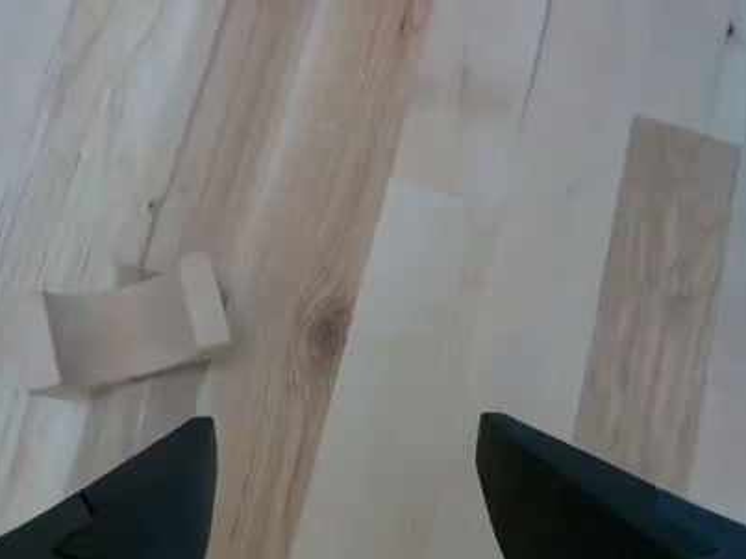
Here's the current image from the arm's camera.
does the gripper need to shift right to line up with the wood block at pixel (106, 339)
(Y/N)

N

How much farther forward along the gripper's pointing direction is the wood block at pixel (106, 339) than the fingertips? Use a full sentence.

To be level with the wood block at pixel (106, 339), the gripper must still advance 9.0 centimetres.

